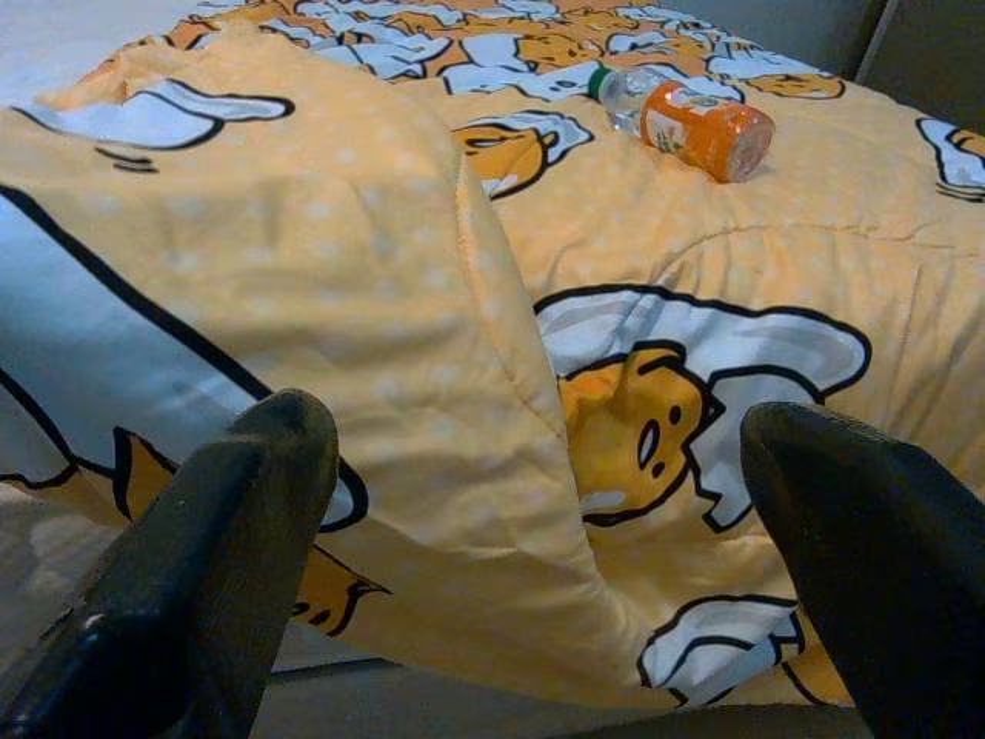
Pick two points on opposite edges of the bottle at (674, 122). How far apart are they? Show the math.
Actual size ≈ 5.1 cm
Edge pixels: (661, 149), (691, 89)
Apparent size = √((691 − 661)² + (149 − 89)²) = 67 px
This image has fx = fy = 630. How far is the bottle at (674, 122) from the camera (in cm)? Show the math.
Distance from the camera = focal length × actual size / apparent size = 630 × 5.1 / 67 = 48.0 cm
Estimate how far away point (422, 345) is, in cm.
28.6
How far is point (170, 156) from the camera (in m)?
0.28
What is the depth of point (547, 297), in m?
0.37
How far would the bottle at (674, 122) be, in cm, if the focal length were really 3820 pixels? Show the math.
Distance from the camera = focal length × actual size / apparent size = 3820 × 5.1 / 67 = 290.8 cm
